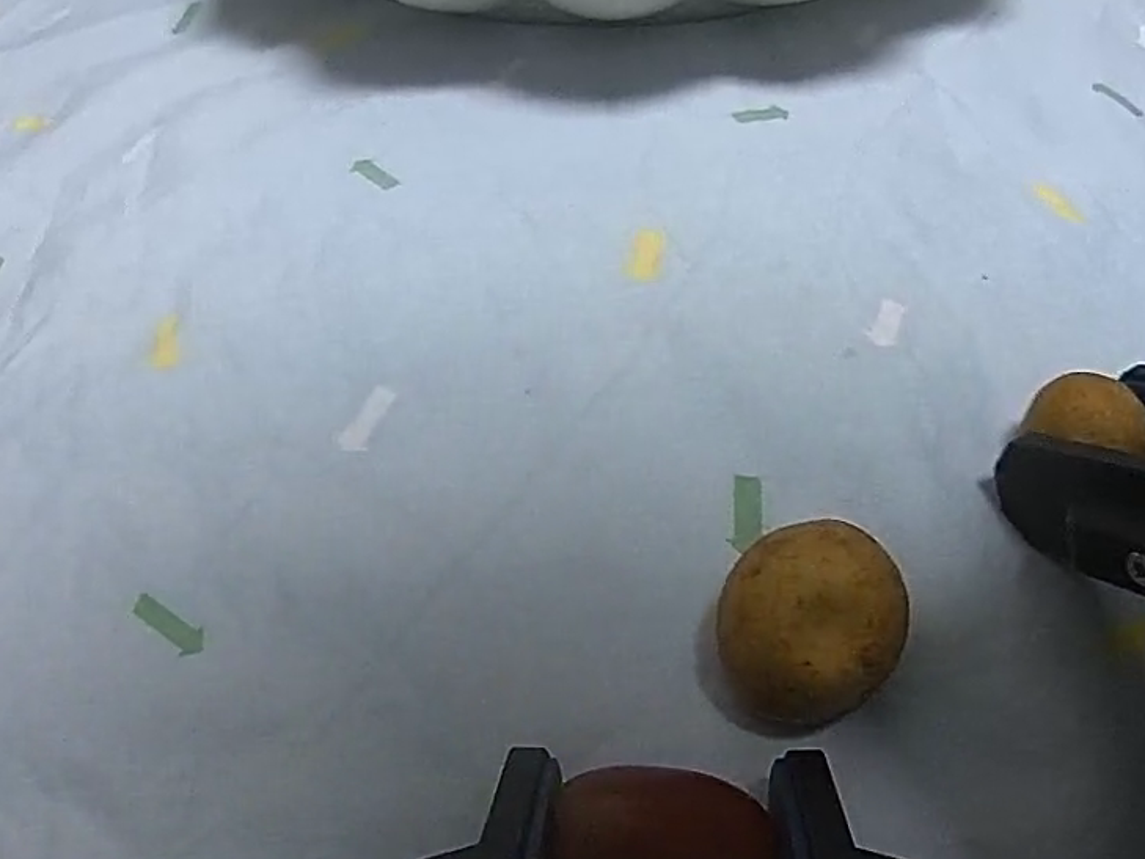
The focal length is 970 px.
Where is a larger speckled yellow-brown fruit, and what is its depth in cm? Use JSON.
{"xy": [811, 625], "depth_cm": 12.1}
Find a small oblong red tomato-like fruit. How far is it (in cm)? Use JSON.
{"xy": [644, 837], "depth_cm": 10.8}
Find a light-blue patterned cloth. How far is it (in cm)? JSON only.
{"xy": [269, 391], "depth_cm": 16.5}
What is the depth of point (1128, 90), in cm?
22.5
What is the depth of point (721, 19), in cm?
23.4
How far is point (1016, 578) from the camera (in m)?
0.146
